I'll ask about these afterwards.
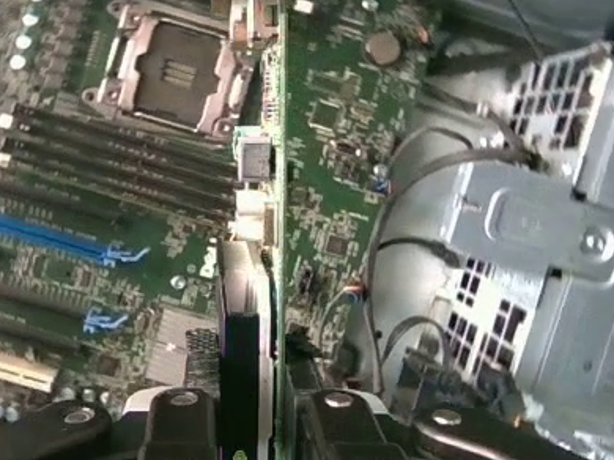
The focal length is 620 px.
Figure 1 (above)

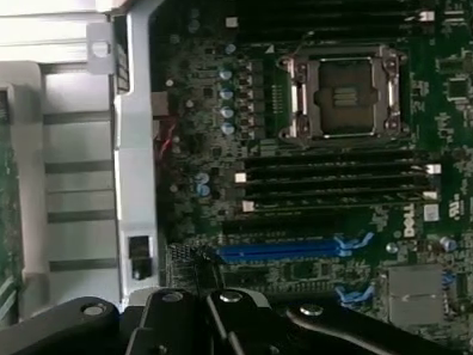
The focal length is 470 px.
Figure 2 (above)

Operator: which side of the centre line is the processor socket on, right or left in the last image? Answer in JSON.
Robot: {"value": "right"}
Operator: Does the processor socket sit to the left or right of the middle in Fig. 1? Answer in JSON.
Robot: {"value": "left"}
